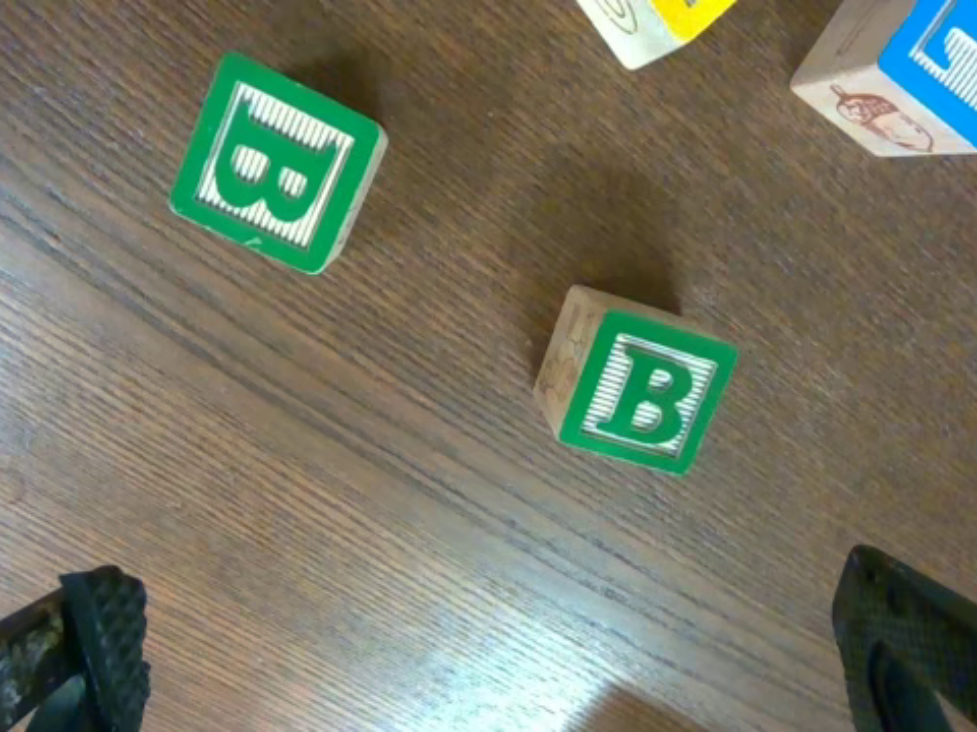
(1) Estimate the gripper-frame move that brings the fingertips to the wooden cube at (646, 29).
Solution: right 3.4 cm, then up 7.5 cm, then forward 7.1 cm
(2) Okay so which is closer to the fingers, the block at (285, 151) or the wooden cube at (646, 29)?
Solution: the block
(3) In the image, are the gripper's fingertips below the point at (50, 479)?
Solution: yes
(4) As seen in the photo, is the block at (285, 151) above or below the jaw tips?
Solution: above
